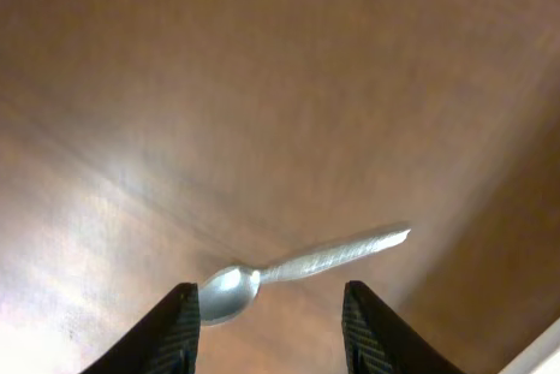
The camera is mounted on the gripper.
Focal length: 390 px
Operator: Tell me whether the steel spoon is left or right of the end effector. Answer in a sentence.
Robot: To center on the steel spoon, the arm must translate left.
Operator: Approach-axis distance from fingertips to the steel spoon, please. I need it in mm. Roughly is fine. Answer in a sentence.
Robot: Along where the gripper points, the separation between its tips and the steel spoon is 113 mm.
